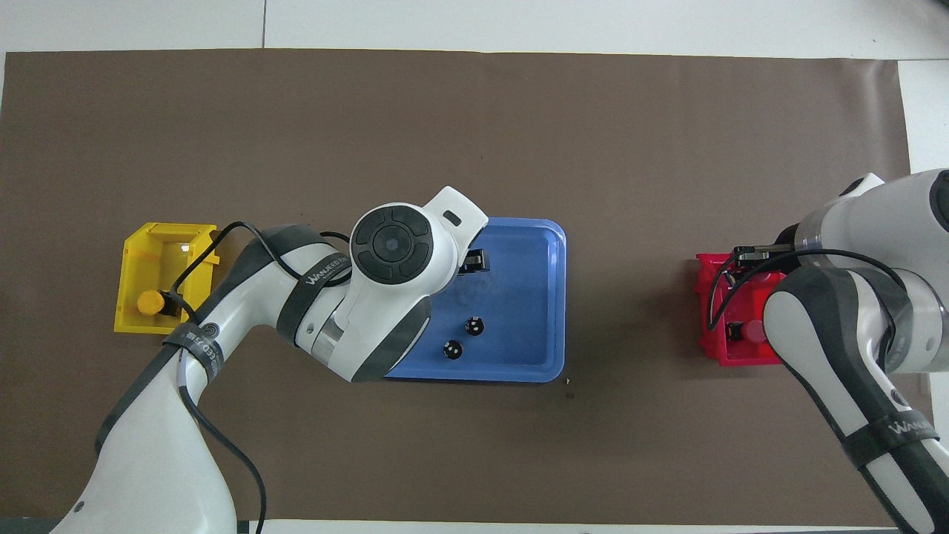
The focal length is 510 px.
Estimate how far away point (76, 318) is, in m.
0.848
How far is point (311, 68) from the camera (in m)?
0.891
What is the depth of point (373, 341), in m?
0.455
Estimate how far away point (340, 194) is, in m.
0.877
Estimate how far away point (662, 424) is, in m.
0.831
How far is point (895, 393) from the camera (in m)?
0.388
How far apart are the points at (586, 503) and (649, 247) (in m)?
0.431
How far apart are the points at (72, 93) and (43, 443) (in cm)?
59.9
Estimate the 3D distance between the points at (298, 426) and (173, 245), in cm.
36.7
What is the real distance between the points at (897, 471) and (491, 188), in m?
0.644
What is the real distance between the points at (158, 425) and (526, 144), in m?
0.686
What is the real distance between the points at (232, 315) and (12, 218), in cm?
75.1
